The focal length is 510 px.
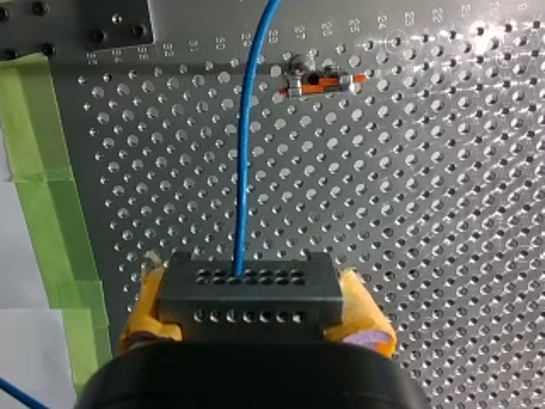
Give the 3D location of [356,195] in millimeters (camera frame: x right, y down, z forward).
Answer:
(69, -8, 426)

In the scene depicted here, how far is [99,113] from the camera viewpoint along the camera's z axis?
405mm

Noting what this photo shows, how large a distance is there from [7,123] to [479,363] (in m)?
0.46

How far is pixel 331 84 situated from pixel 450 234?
9.57 inches

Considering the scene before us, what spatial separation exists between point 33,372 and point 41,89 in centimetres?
27.0

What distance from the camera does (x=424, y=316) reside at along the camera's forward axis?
460 millimetres

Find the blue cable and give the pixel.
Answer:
(244,144)

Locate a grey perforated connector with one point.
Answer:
(251, 282)

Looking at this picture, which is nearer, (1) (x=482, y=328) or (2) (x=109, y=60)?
(2) (x=109, y=60)

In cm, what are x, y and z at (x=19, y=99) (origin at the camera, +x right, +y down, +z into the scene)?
(-20.1, -8.3, 40.1)

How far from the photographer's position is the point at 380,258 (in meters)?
0.44

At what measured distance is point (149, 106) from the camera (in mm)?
403

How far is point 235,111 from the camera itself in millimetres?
405

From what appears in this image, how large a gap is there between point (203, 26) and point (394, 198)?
0.20 m

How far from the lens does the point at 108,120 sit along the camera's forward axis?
1.339ft

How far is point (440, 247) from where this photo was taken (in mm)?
445

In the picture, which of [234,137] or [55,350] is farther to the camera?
[55,350]

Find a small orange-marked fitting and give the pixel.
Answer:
(317, 82)

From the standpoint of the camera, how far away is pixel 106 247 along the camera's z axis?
17.25 inches
